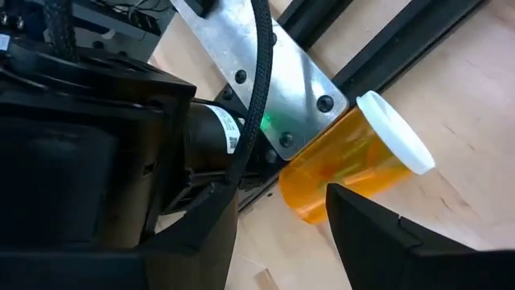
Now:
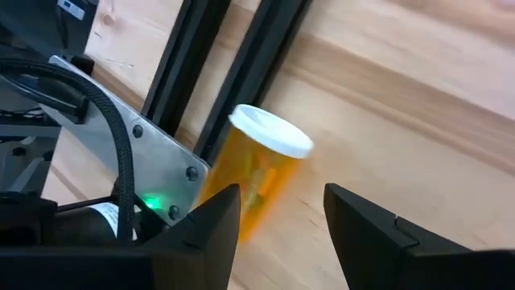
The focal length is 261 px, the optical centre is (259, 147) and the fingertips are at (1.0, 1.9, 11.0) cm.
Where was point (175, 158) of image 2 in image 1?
[310, 81]
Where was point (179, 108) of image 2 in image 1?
[323, 24]
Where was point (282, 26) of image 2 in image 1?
out of view
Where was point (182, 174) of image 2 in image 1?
[312, 101]
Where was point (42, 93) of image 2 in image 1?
out of view
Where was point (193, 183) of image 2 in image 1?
[323, 114]
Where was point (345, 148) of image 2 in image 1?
out of view
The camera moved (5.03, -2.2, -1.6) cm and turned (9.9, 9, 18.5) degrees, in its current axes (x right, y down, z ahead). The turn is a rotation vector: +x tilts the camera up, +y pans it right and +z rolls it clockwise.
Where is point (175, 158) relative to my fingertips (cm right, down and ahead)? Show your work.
Match in image 1: (310, 81)
Lens distortion: small
Corrected for the turn = (310, 81) rotated by (-9.9, -9, -18.5) degrees = (253, 122)
Shift in x = 253 - 175 = 78 px
Pixels from centre = 253 - 259 = -6 px
Depth = (focal length * move right - pixels from centre * move ahead) / shift = (261 * 5.03 - (-6) * (-1.6)) / 78 = (1312.83 - 9.6) / 78 = 1303.23 / 78 = 16.7 cm
Right of the camera = (x - centre x) * depth / focal length = (175 - 259) * 16.7 / 261 = -5.4 cm
Down from the camera = (y - centre y) * depth / focal length = (158 - 147) * 16.7 / 261 = 0.7 cm
From the fingertips = (right, down, depth) - fingertips = (-5.4, 0.7, 16.7) - (1.0, 1.9, 11.0) = (-6.4, -1.2, 5.7) cm
Would closing now pinch that exact spot? no
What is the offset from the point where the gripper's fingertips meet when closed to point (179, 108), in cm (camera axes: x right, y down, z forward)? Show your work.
Match in image 1: (323, 24)
Lens distortion: small
Corrected for the turn = (323, 24) rotated by (-9.9, -9, -18.5) degrees = (247, 70)
Shift in x = 247 - 179 = 68 px
Pixels from centre = 247 - 259 = -12 px
Depth = (focal length * move right - pixels from centre * move ahead) / shift = (261 * 5.03 - (-12) * (-1.6)) / 68 = (1312.83 - 19.2) / 68 = 1293.63 / 68 = 19.0 cm
Right of the camera = (x - centre x) * depth / focal length = (179 - 259) * 19.0 / 261 = -5.8 cm
Down from the camera = (y - centre y) * depth / focal length = (108 - 147) * 19.0 / 261 = -2.8 cm
From the fingertips = (right, down, depth) - fingertips = (-5.8, -2.8, 19.0) - (1.0, 1.9, 11.0) = (-6.8, -4.7, 8.0) cm
Would closing now pinch that exact spot? no
